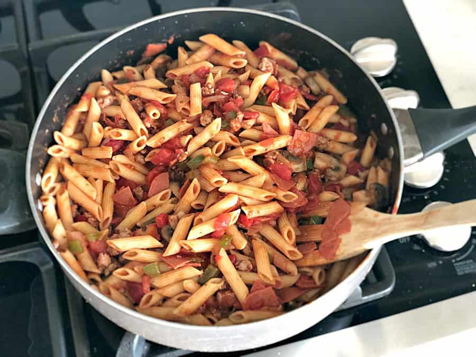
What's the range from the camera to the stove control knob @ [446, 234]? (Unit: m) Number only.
0.732

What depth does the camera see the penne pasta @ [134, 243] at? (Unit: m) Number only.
0.703

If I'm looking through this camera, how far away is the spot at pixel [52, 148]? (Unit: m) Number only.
0.756

